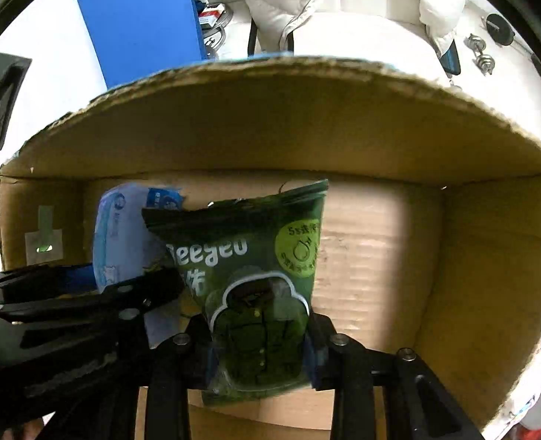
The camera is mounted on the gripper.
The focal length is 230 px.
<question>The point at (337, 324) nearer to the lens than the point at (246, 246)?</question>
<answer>no</answer>
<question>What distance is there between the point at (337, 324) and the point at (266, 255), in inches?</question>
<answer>about 3.8 inches</answer>
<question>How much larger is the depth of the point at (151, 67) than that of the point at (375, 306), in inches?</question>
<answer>about 11.1 inches</answer>
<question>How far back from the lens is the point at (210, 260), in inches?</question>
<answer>about 3.3 inches</answer>
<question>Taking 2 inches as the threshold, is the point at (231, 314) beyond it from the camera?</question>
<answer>yes</answer>
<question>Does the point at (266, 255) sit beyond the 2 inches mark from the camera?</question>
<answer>yes</answer>
